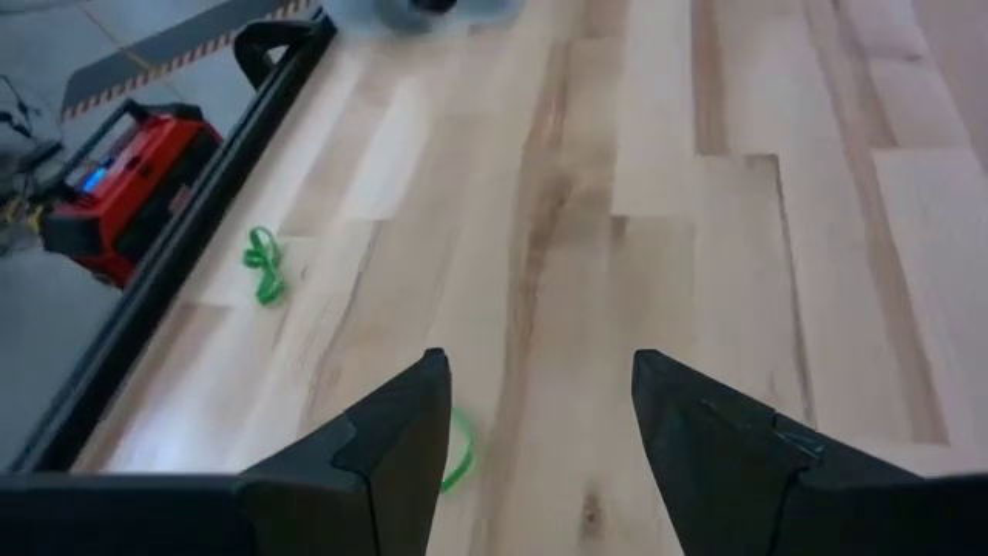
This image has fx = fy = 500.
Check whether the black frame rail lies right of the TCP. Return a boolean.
false

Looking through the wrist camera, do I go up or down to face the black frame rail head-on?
In the camera picture, the jaws need to travel toward the black frame rail by going down.

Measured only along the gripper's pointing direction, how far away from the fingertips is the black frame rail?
The fingertips would come level with the black frame rail after a forward move of 12.3 cm.

